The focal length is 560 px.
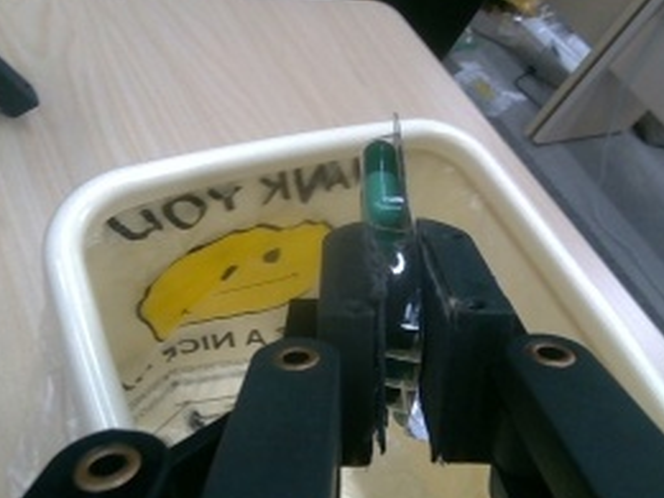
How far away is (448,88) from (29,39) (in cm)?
34.1

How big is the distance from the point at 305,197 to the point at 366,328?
0.13 meters

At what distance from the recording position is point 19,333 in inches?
10.19

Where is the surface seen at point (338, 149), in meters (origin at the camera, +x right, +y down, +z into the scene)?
(0.002, -0.035, 0.192)

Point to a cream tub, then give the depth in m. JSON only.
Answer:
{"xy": [75, 228], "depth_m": 0.139}

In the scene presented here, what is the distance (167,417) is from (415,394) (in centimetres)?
19.4

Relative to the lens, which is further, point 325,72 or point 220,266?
point 325,72

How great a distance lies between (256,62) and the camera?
428 millimetres

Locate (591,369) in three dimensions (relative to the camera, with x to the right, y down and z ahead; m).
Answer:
(0.031, 0.014, 0.066)

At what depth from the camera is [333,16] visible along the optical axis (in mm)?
507

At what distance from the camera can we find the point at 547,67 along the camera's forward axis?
1875 millimetres

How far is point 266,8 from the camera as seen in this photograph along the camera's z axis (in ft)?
1.56

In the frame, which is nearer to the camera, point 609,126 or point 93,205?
point 93,205

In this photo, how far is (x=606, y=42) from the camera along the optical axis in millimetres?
1418

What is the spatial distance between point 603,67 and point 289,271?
151.4 centimetres

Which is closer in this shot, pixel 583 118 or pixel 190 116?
pixel 190 116

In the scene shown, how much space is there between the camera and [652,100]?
1.41 meters

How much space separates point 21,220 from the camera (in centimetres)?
28.9
